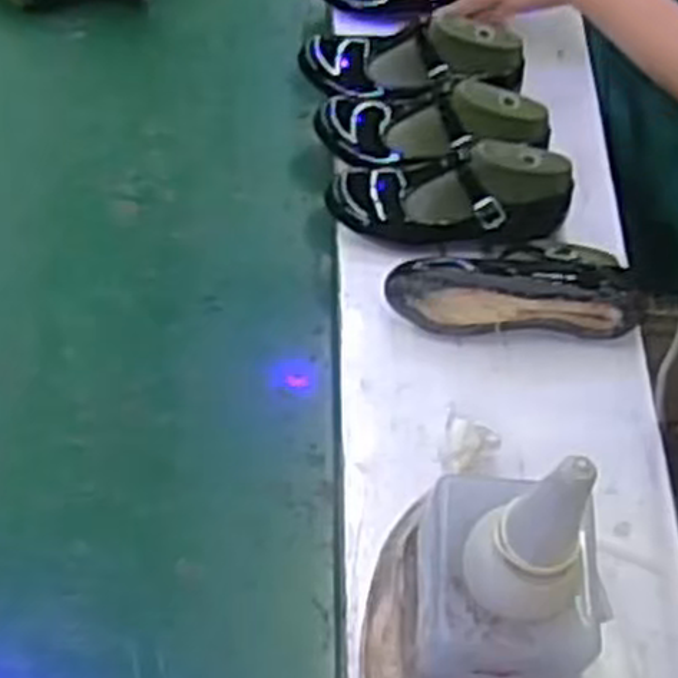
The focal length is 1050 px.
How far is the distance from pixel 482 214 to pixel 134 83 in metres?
0.41

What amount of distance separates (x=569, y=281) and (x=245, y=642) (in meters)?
0.37

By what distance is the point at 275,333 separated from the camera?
92.4 cm

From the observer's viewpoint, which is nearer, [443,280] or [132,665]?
[132,665]

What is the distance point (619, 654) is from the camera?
0.69 meters

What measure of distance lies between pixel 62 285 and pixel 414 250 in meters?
0.32

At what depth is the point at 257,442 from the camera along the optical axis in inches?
33.89

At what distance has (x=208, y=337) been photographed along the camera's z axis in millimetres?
917

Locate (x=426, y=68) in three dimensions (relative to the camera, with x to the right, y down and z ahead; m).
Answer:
(0.077, -0.240, 0.967)

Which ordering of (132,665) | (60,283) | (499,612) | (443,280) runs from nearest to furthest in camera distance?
(499,612) → (132,665) → (443,280) → (60,283)

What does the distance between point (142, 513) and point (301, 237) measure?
0.31 meters

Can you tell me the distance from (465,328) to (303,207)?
226 mm

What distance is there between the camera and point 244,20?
3.716 ft

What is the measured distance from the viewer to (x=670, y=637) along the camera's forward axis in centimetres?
74.0

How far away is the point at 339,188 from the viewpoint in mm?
908

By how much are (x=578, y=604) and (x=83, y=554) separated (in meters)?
0.38

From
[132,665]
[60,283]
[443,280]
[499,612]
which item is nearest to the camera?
[499,612]

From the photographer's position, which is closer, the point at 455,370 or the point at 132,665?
the point at 132,665

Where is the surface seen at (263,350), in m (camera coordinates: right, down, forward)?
(-0.067, 0.011, 0.914)

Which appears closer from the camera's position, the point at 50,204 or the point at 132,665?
the point at 132,665

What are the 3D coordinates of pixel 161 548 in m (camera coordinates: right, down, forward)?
(-0.139, 0.163, 0.804)

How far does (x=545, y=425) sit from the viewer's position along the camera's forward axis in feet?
2.82

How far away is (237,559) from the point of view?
2.636 feet
